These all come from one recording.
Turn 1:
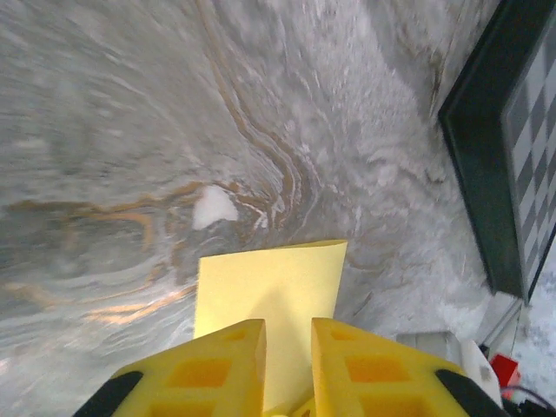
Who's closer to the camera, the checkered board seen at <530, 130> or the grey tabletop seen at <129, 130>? The grey tabletop
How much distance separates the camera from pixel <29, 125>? 9.6 centimeters
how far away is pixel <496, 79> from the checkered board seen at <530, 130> 7.4 centimeters
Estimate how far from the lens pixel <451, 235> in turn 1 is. 33.1 centimeters
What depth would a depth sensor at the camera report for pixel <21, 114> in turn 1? 9.4 centimeters
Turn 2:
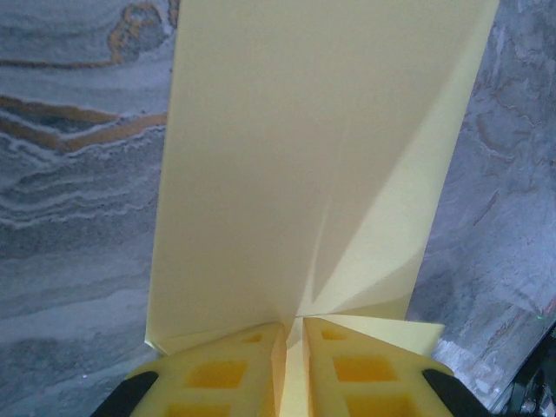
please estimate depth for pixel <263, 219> 7.7 centimeters
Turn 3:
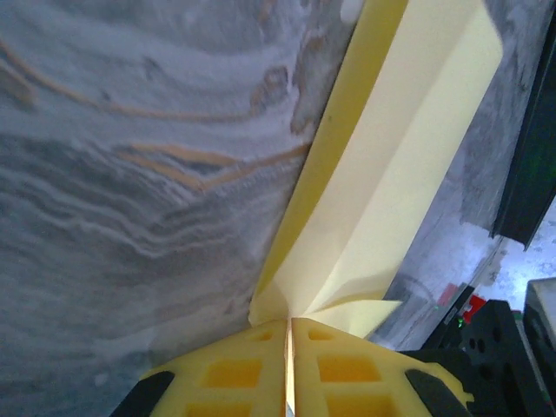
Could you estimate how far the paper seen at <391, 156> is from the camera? 10.0 centimeters
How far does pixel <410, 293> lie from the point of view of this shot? 21.5 centimeters
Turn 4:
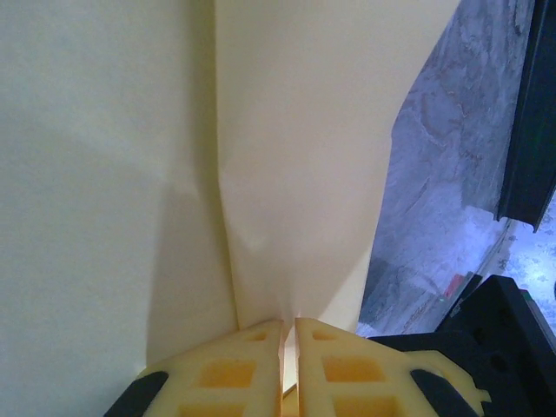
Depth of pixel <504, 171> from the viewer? 34.0 centimeters
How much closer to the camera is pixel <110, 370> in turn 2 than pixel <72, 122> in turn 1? 3.8 centimeters
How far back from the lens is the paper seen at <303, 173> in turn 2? 8.0 centimeters
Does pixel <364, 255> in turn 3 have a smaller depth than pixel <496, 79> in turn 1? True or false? True
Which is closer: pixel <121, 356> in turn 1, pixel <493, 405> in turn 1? Pixel <493, 405> in turn 1
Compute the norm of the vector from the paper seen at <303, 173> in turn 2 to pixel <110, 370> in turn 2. 5.7 centimeters
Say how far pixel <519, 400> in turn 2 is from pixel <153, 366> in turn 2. 38.7 centimeters
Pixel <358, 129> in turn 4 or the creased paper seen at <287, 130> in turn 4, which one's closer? The creased paper seen at <287, 130> in turn 4
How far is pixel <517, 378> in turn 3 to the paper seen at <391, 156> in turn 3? 11.4 centimeters
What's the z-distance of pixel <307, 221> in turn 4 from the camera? 8.9 centimeters
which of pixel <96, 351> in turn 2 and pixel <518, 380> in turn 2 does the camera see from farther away Pixel <518, 380> in turn 2
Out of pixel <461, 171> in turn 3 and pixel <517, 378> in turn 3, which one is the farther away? Pixel <461, 171> in turn 3
